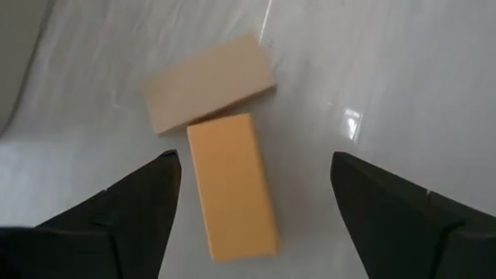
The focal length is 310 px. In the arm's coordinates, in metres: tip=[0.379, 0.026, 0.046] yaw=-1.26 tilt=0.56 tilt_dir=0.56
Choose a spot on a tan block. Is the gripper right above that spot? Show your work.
Tan block: pixel (208, 85)
Spot straight below the gripper: (262, 165)
Error right in the image ≈ -0.024 m
Error up in the image ≈ 0.037 m
Image right, in the arm's axes = (cos(yaw), sin(yaw)) = (cos(-1.26), sin(-1.26)) = (0.306, -0.952)
Image up, in the arm's axes = (-sin(yaw), cos(yaw)) = (0.952, 0.306)
Move = error right · image right + error up · image up = -0.024 · (0.306, -0.952) + 0.037 · (0.952, 0.306) = (0.028, 0.034) m
Goal = tip + move = (0.379, 0.026) + (0.028, 0.034) = (0.407, 0.060) m
Distance to move = √(0.028² + 0.034²) = 0.044 m
Lined up (within 0.02 m)? 0.044 ≥ 0.02, so no
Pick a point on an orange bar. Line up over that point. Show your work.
Orange bar: pixel (231, 189)
Spot straight below the gripper: (262, 165)
Error right in the image ≈ -0.014 m
Error up in the image ≈ -0.010 m
Image right, in the arm's axes = (cos(yaw), sin(yaw)) = (cos(-1.26), sin(-1.26)) = (0.306, -0.952)
Image up, in the arm's axes = (-sin(yaw), cos(yaw)) = (0.952, 0.306)
Move = error right · image right + error up · image up = -0.014 · (0.306, -0.952) + (-0.010) · (0.952, 0.306) = (-0.014, 0.010) m
Goal = tip + move = (0.379, 0.026) + (-0.014, 0.010) = (0.365, 0.036) m
Distance to move = √((-0.014)² + 0.010²) = 0.017 m
Lined up before moving (within 0.02 m)? 0.017 < 0.02, so yes
